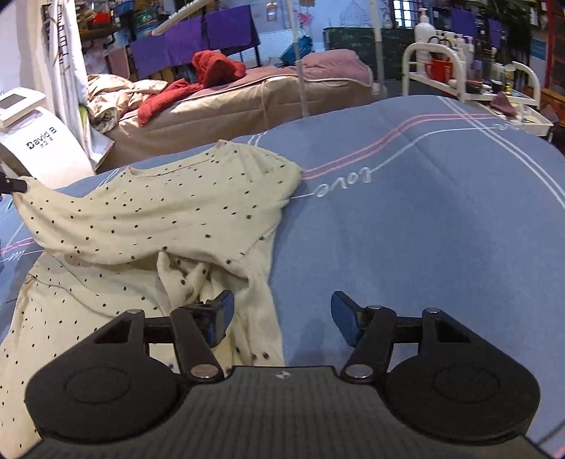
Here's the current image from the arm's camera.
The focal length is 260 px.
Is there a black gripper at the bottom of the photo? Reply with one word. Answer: Yes
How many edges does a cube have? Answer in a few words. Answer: Twelve edges
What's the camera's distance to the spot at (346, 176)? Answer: About 0.281 m.
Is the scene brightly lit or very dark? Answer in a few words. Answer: Brightly lit
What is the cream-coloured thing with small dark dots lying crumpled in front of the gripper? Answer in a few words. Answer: A piece of spotted fabric
